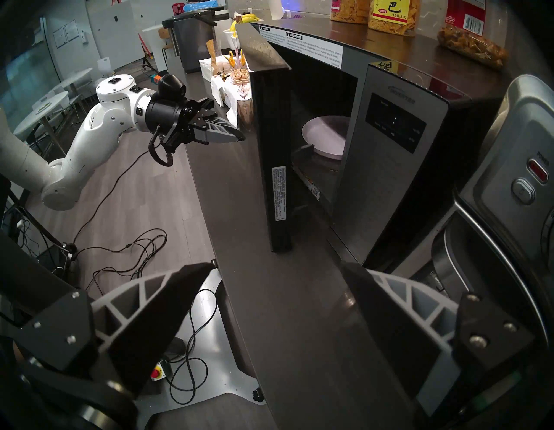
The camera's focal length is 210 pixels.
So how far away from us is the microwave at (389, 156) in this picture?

About 19.1cm.

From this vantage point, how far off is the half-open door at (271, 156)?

About 23.7cm.

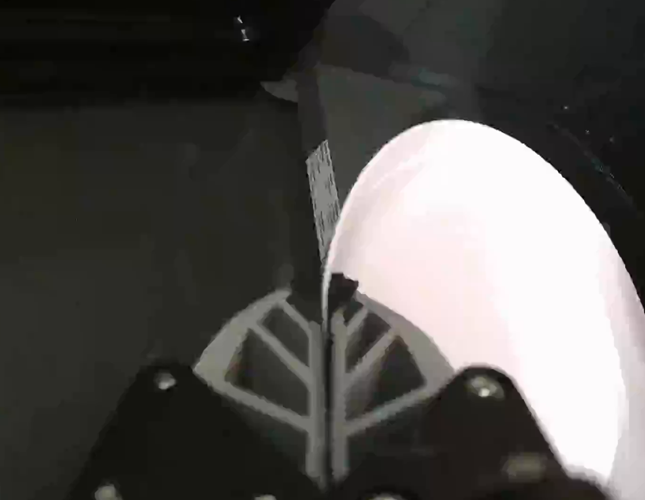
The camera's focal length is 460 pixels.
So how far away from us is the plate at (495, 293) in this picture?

About 20.4cm.

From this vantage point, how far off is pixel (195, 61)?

About 25.1cm.

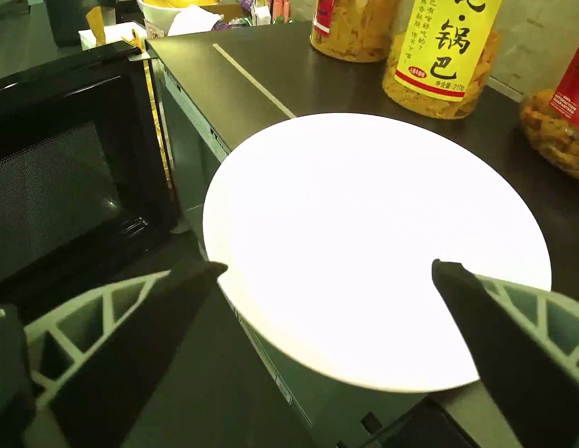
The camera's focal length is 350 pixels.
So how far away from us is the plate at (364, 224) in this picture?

About 20.6cm.

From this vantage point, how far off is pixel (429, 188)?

About 22.1cm.

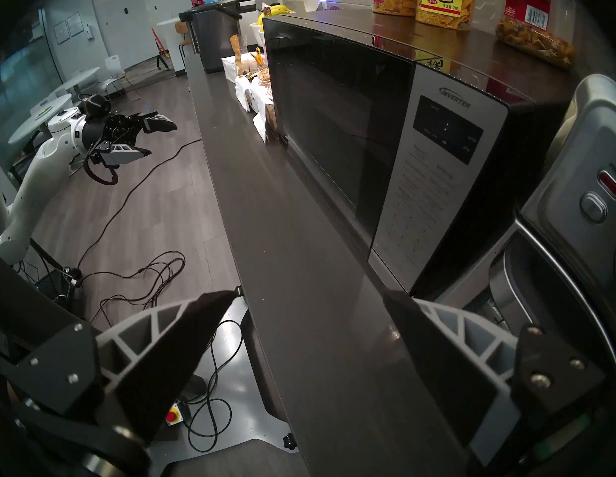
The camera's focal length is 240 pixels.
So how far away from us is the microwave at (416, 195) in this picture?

About 23.0cm.

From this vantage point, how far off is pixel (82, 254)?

About 154.2cm.

